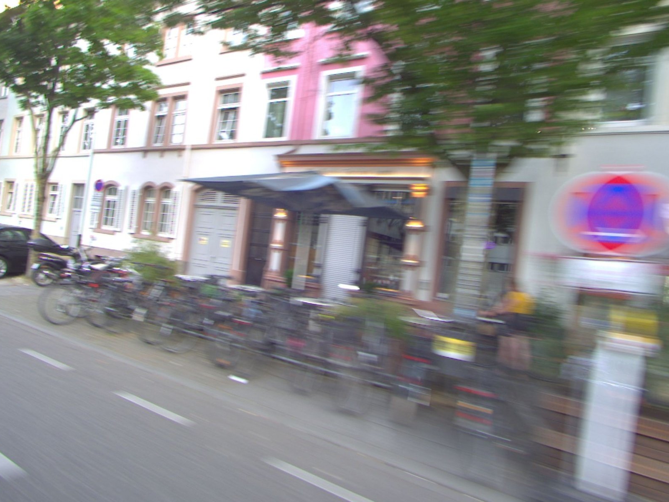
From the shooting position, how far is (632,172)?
9.99 ft

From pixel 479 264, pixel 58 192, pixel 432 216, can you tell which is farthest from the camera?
pixel 58 192

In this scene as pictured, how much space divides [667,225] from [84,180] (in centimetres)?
2003

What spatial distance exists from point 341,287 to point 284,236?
93.0 inches

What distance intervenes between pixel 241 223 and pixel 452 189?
6585 mm

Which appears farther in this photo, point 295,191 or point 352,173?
point 352,173

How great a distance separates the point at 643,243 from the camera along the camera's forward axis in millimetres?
2986

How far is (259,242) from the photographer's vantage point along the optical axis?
13008mm

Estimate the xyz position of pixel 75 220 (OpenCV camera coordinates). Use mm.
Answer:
(-11669, -1336, 18021)

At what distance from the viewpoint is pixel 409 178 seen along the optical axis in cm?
1047

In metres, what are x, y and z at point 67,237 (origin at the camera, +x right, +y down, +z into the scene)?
(-12.11, -0.59, 18.04)

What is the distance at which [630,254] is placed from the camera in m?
3.01

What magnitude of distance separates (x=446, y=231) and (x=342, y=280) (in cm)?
303

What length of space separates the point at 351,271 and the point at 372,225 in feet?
4.36

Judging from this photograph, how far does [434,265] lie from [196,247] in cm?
850

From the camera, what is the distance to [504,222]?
13351 mm

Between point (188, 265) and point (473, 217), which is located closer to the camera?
point (473, 217)

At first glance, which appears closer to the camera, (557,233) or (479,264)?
(479,264)

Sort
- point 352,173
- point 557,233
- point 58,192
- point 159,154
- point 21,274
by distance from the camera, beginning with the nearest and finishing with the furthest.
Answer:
point 557,233 → point 352,173 → point 21,274 → point 159,154 → point 58,192

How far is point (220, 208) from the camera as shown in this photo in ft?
45.6

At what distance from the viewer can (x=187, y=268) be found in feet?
47.4

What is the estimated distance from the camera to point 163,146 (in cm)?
1535

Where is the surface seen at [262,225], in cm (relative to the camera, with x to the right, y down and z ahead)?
(-230, -77, 1304)
